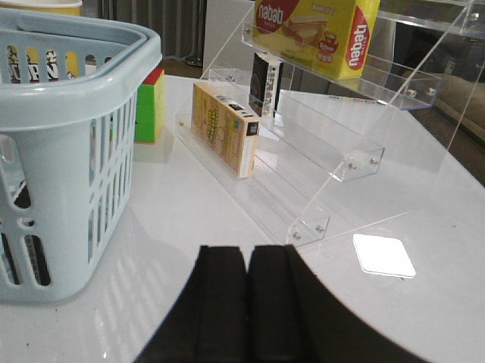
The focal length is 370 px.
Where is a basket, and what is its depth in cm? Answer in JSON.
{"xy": [68, 128], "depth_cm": 20.9}
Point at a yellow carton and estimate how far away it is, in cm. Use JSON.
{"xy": [322, 34], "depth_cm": 44.2}
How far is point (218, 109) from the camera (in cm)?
50.4
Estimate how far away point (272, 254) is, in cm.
10.6
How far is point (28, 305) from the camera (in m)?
0.295
